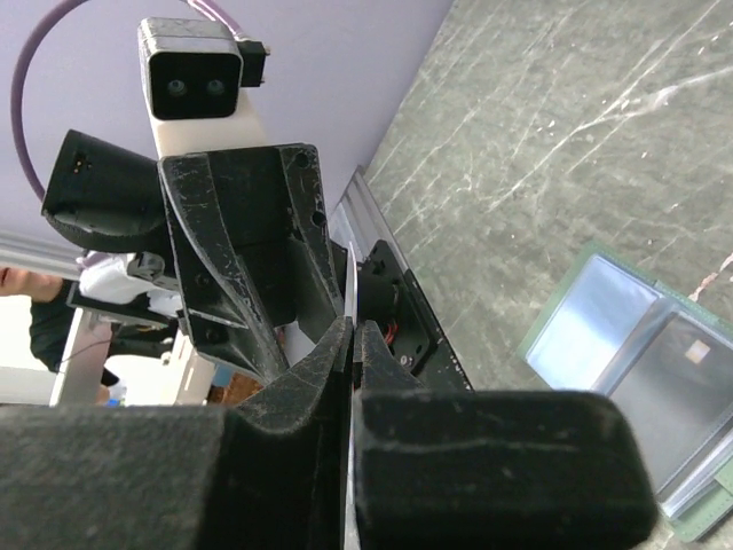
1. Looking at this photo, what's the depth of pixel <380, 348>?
~0.111 meters
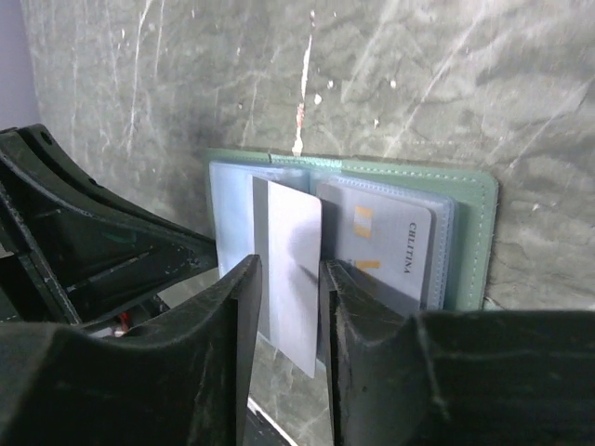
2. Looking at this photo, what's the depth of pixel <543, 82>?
~0.097 meters
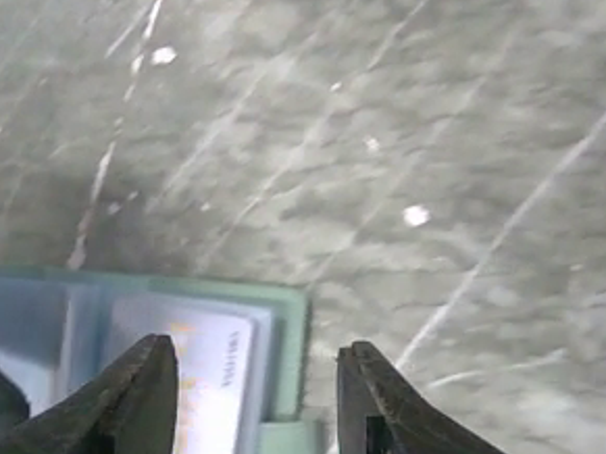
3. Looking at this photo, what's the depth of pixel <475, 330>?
~0.275 meters
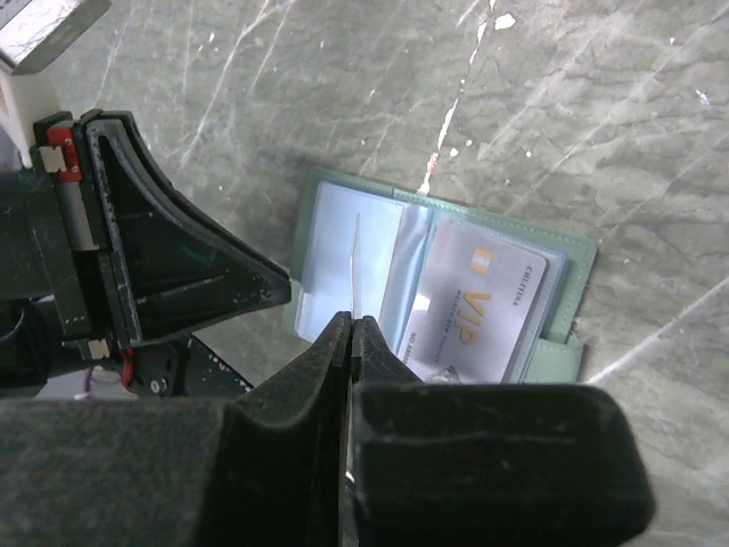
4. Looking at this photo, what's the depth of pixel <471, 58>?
~0.208 meters
